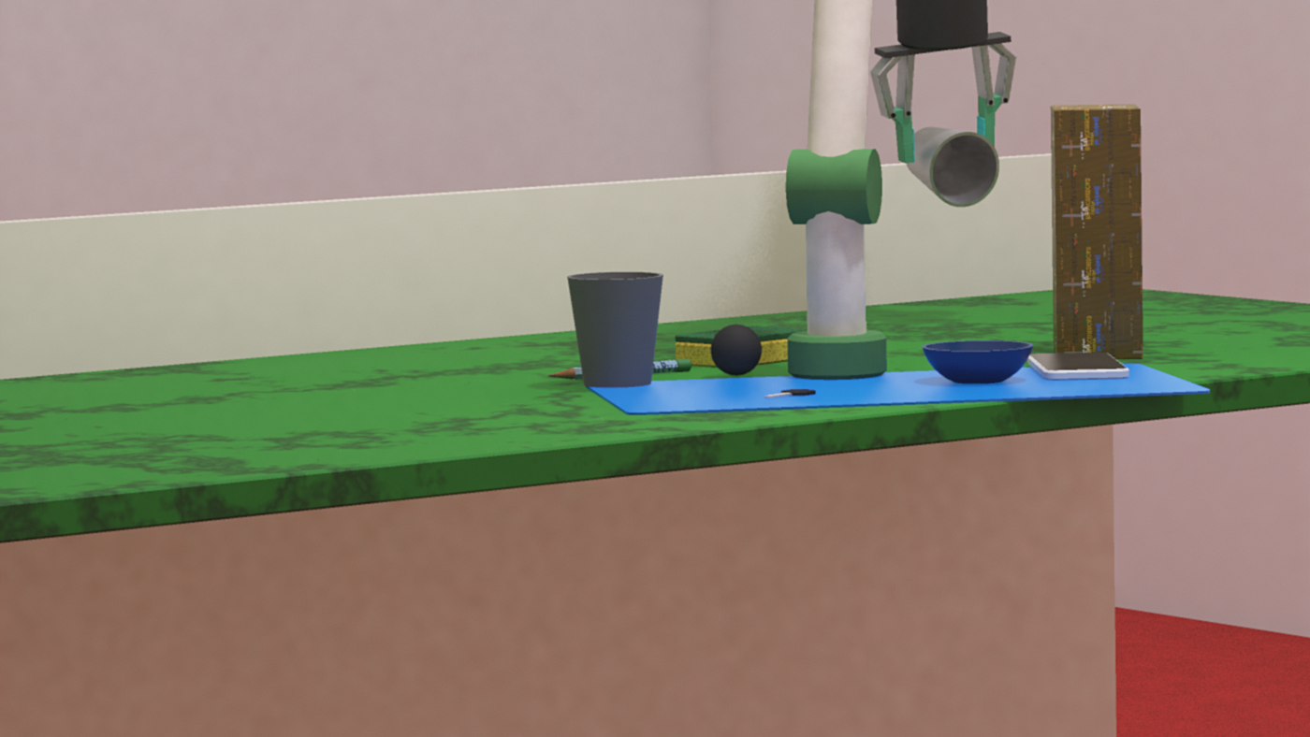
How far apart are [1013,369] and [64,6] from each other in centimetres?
347.7

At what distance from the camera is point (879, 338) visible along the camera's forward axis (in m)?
4.047

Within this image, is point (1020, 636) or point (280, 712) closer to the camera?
point (280, 712)

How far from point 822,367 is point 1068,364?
0.667 feet

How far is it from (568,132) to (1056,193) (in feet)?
11.998

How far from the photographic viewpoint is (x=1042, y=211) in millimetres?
4857

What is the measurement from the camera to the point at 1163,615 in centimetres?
717.0

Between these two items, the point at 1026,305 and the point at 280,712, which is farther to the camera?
the point at 1026,305

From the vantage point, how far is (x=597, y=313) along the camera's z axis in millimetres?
3995

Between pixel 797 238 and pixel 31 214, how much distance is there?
8.955 feet

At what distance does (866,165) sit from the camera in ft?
13.192

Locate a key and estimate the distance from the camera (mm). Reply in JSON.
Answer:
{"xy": [793, 393], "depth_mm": 3916}

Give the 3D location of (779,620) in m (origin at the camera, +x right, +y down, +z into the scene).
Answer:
(0.120, 0.242, 4.703)

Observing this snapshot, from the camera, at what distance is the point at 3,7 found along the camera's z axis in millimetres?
7148

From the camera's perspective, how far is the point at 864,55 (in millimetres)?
4060

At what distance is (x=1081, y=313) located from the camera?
4.172 meters

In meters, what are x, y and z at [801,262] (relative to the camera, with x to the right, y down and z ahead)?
(0.140, -0.102, 4.688)

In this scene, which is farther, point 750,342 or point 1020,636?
point 1020,636

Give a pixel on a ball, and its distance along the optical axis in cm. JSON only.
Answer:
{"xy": [735, 350], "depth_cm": 406.0}
